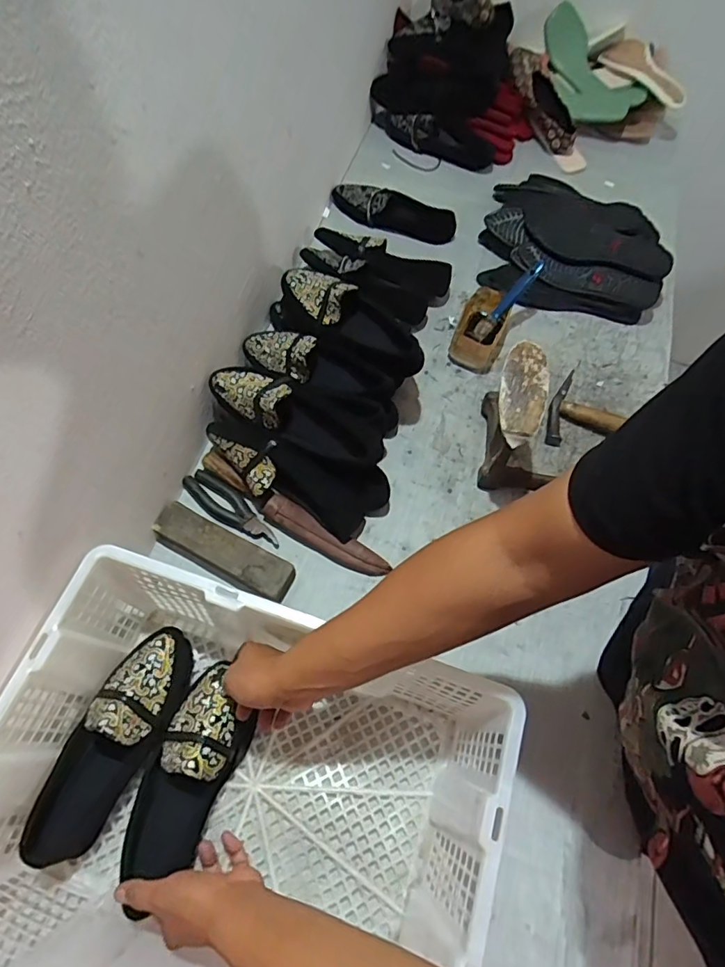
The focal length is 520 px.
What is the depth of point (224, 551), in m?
0.69
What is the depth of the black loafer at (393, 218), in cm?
99.2
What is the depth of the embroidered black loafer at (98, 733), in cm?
58.1
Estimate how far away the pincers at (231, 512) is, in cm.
74.7
